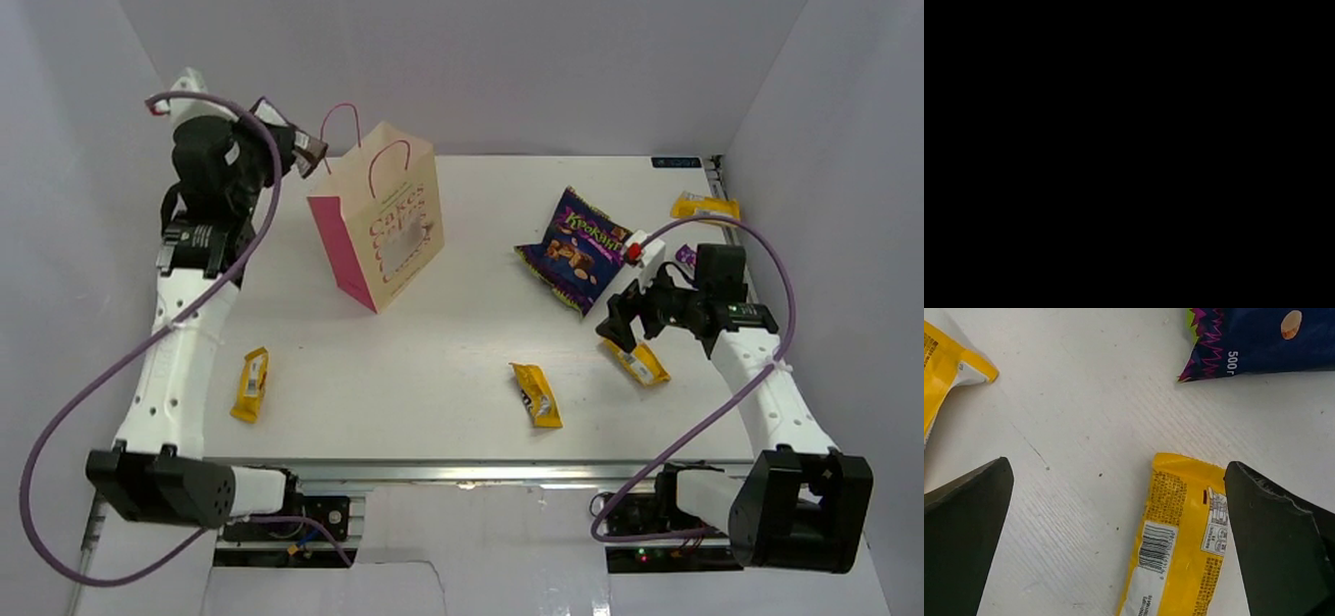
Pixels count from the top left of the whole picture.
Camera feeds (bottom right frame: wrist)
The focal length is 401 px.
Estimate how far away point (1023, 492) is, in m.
0.28
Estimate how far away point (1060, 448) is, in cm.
27.9
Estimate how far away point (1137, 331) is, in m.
0.28
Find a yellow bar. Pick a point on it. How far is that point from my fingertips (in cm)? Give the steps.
Where the fingertips would meet: pixel (1117, 471), depth ≈ 14.9 cm
Yellow bar: pixel (1180, 574), depth ≈ 24.5 cm
Forward = object depth - fingertip depth = 24.5 - 14.9 = 9.6 cm
Right of the fingertips ≈ 3.5 cm
Down from the fingertips ≈ 7.5 cm
Distance = √(forward² + right² + down²) = √(9.6² + 3.5² + 7.5²) = 12.7 cm
